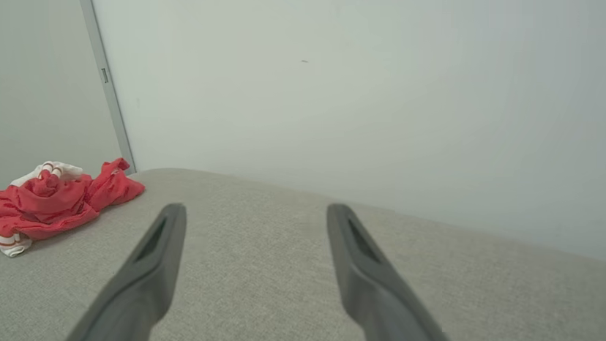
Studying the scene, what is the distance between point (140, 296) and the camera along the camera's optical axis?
7.2 centimetres

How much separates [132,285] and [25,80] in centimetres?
95.3

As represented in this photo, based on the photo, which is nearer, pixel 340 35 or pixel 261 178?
pixel 340 35

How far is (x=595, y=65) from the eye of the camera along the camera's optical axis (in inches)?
17.40

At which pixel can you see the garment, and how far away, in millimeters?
(53, 200), 391 millimeters

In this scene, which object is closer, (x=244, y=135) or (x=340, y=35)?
(x=340, y=35)

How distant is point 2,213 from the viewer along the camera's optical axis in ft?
1.266

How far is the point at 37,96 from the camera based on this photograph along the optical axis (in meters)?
0.790

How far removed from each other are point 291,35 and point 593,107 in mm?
424

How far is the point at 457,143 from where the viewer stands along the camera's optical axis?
1.785 ft

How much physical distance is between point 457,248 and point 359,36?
34.7 centimetres

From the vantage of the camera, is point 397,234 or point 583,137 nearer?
point 397,234

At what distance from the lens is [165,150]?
924 mm

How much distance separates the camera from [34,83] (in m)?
0.782

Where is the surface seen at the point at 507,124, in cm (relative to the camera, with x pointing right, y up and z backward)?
(26.5, 6.0, -50.6)

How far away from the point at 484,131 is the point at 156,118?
2.402ft

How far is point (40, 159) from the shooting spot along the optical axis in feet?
2.634

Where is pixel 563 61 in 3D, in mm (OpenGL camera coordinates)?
(300, 126, -455)
